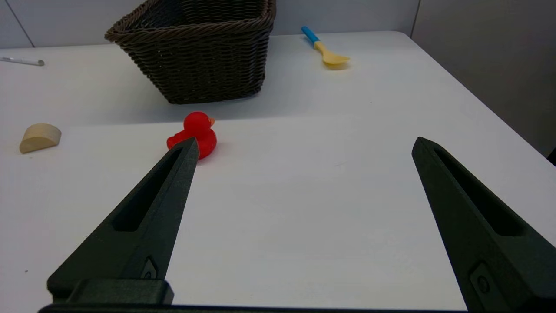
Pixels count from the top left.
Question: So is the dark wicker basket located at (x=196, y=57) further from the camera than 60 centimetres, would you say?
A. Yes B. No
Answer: B.

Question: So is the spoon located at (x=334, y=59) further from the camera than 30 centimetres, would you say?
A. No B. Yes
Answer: B.

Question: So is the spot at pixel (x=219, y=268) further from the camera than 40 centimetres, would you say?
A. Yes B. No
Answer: B.

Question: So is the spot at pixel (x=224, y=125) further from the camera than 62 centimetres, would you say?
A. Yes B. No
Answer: B.

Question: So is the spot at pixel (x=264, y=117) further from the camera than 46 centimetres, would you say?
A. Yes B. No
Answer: B.

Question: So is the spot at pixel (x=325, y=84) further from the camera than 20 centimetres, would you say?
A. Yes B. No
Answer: A.

